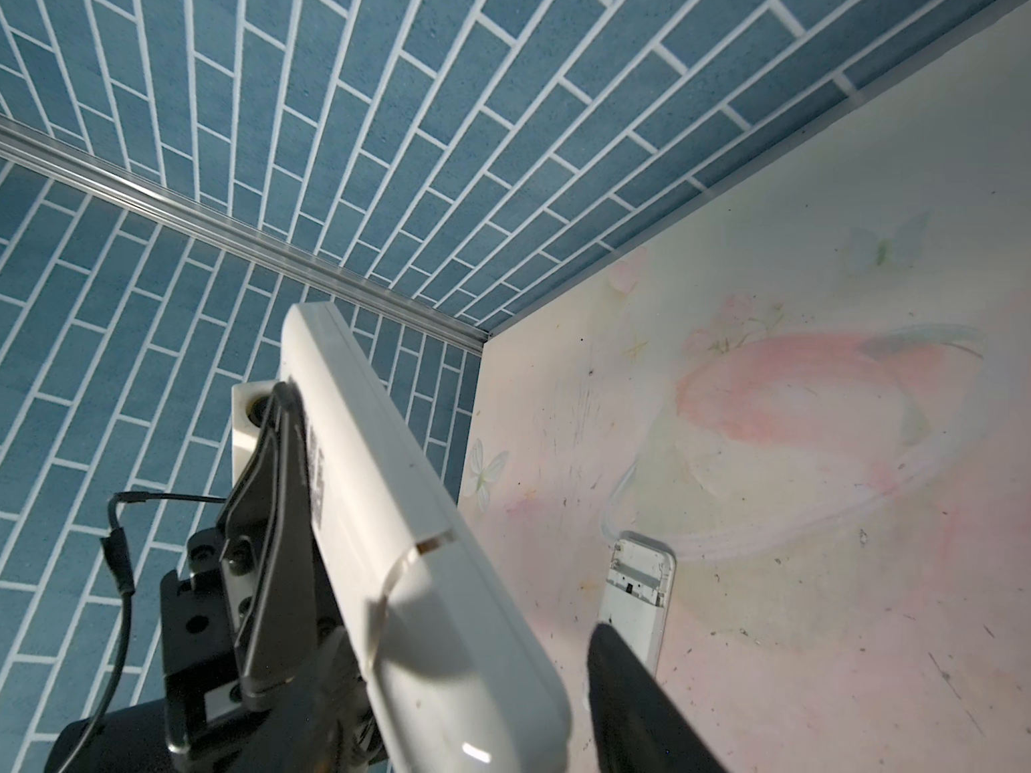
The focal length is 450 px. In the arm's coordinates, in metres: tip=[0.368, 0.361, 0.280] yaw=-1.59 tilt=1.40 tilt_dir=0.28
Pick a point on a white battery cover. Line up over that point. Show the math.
White battery cover: pixel (638, 588)
Going straight down, the gripper lands at: (459, 649)
Gap right in the picture ≈ -0.150 m (measured in the arm's xy plane; from this camera angle, the point appears right of the landing spot)
Gap up in the picture ≈ 0.109 m
Picture right, in the arm's axes = (cos(yaw), sin(yaw)) = (cos(-1.59), sin(-1.59)) = (-0.019, -1.000)
Picture up, in the arm's axes = (-sin(yaw), cos(yaw)) = (1.000, -0.019)
Move = gap right × picture right + gap up × picture up = -0.150 × (-0.019, -1.000) + 0.109 × (1.000, -0.019) = (0.112, 0.148) m
Target = tip + move = (0.368, 0.361) + (0.112, 0.148) = (0.480, 0.509) m
Length of the move = √(0.112² + 0.148²) = 0.186 m
Lined up to begin with (within 0.02 m)? 0.186 ≥ 0.02, so no
